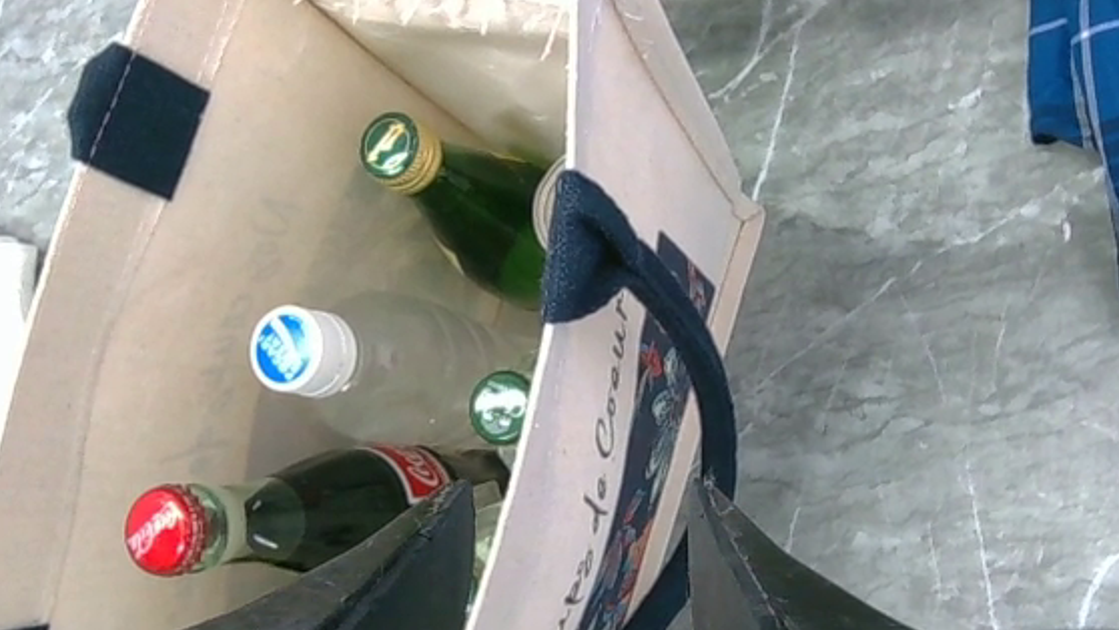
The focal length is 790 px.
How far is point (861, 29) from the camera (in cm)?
42.4
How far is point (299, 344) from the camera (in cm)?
27.0
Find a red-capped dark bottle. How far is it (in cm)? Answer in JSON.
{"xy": [297, 518], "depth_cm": 27.8}
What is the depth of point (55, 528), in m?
0.26
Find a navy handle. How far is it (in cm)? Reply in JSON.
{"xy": [600, 259], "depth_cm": 19.3}
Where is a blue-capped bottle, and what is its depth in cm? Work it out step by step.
Pixel: (392, 364)
Edge pixels: (353, 437), (409, 297)
Apparent size = √((409 - 353)² + (437 - 297)²) = 151 px
Physical size ≈ 6.0 cm
Distance = focal length · physical size / apparent size = 790 · 6.0 / 151 = 31.4 cm
